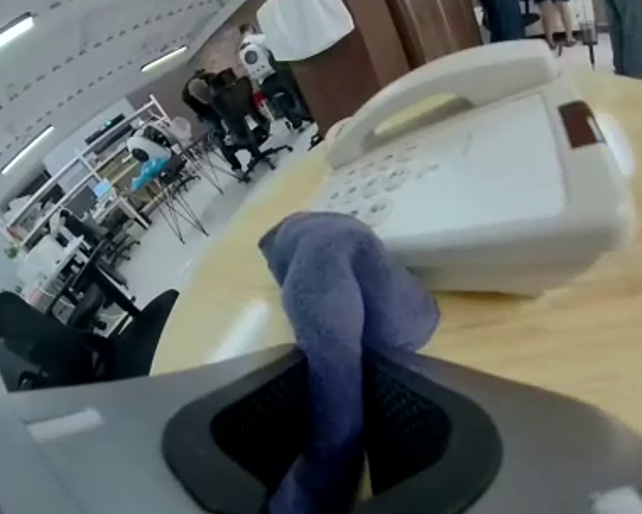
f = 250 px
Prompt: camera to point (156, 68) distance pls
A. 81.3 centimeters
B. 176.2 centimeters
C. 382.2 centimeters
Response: C

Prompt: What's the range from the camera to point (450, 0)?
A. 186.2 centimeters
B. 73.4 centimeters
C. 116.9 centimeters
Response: B

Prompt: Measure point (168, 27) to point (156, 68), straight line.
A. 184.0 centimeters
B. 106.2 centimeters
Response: B

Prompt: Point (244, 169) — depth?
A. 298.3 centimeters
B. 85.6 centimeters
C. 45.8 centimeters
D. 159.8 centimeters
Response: A

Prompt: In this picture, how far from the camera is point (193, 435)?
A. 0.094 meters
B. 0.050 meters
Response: B

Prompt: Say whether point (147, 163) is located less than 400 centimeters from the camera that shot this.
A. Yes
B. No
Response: A

